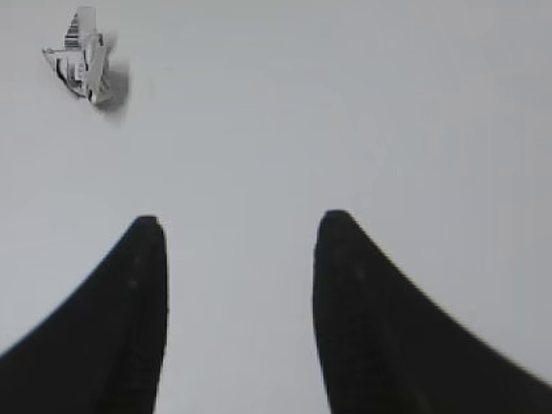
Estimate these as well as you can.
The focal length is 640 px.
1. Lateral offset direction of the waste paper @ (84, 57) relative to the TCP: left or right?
Left for the waste paper @ (84, 57).
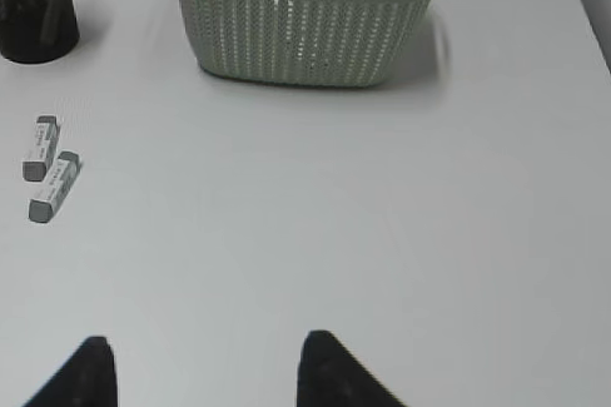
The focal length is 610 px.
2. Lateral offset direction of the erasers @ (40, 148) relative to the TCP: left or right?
Left for the erasers @ (40, 148).
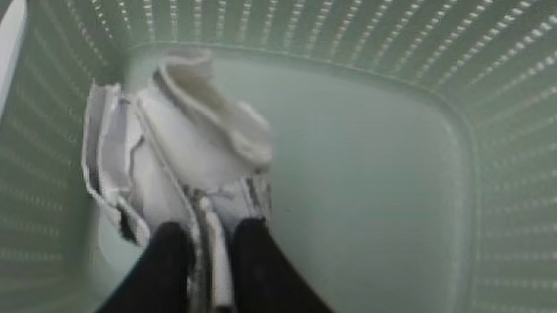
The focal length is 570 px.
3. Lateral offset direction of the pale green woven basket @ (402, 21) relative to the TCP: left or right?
Right for the pale green woven basket @ (402, 21).
